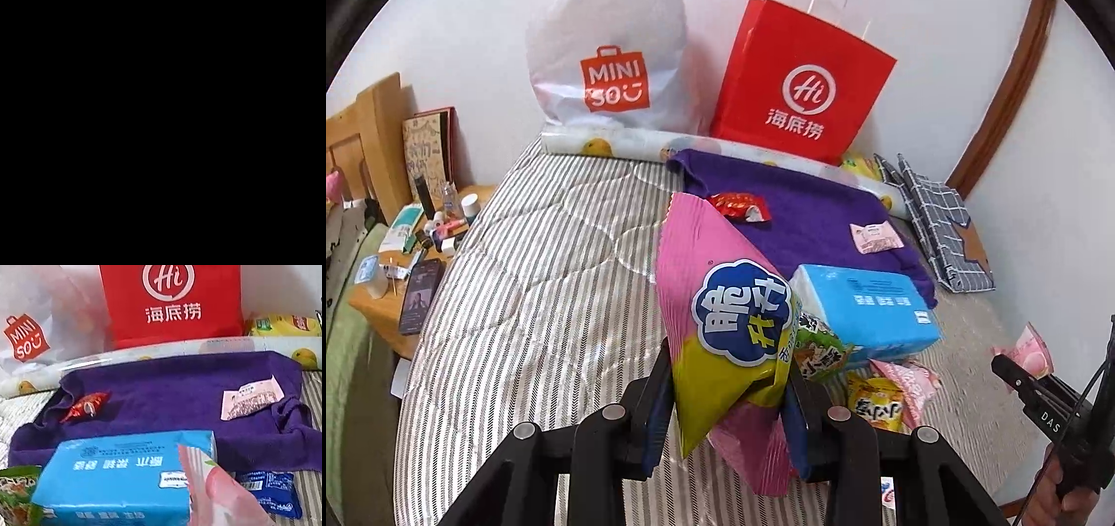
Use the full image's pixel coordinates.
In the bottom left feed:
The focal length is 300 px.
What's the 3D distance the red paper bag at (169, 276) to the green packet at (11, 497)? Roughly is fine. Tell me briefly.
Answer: roughly 385mm
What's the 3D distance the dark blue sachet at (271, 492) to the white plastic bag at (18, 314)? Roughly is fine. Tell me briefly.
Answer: roughly 509mm
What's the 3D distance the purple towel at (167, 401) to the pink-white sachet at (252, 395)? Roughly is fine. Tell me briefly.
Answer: roughly 120mm
